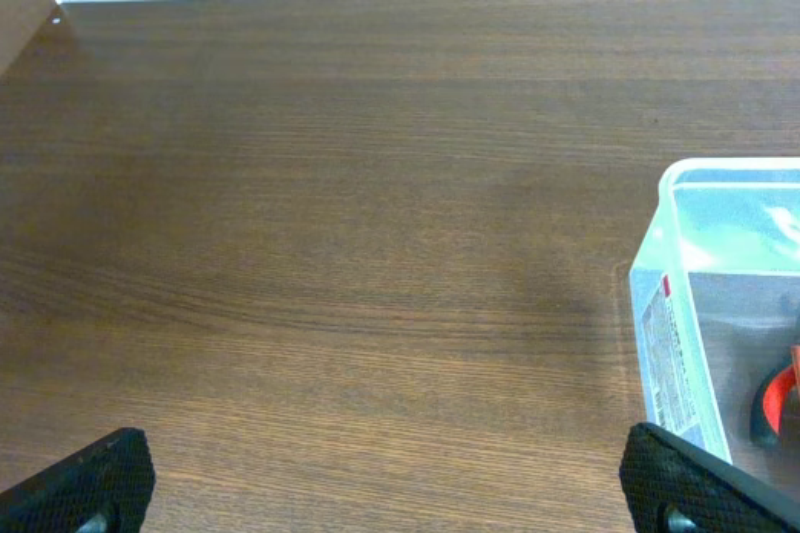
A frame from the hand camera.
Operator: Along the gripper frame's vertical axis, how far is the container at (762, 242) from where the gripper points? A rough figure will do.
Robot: Shift 46 millimeters down.
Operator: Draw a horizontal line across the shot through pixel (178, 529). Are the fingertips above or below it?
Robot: In the shot, the fingertips are above pixel (178, 529).
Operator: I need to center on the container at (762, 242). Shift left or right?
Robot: right
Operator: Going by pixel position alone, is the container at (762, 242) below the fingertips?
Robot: No.
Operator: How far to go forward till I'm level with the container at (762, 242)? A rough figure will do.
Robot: 219 millimeters along the approach axis.
